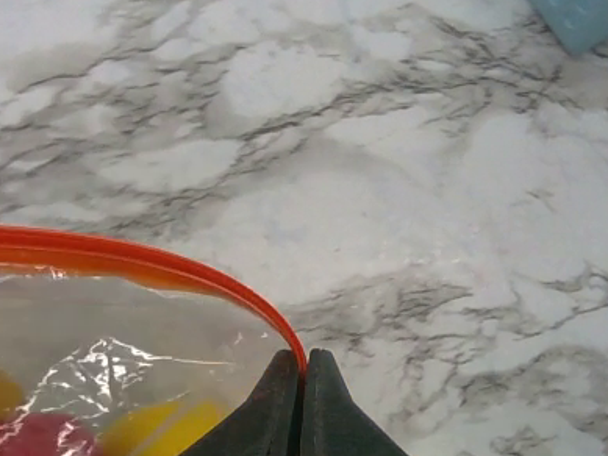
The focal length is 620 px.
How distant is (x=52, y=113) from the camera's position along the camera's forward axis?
340 mm

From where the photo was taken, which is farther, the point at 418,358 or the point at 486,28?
the point at 486,28

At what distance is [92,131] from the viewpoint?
13.31 inches

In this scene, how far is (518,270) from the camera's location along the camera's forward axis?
32.5cm

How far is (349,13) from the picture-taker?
1.156 feet

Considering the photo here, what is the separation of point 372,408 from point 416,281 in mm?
70

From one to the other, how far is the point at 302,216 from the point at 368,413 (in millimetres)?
109

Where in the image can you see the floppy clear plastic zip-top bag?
(94, 322)

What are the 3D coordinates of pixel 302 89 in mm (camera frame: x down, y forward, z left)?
(-75, 344, 0)

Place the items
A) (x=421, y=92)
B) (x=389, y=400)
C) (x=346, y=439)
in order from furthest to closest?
1. (x=421, y=92)
2. (x=389, y=400)
3. (x=346, y=439)

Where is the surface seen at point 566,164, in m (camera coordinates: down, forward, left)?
(-0.035, 0.336, -0.145)

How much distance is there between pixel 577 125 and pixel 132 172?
0.245m

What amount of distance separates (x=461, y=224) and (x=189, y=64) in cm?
17.1

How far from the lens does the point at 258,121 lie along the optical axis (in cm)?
34.0

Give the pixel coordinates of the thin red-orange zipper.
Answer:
(63, 244)

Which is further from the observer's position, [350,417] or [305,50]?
[305,50]

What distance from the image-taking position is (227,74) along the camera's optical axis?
0.345m

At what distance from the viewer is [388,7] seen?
35.3cm

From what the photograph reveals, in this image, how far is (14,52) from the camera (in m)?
0.346
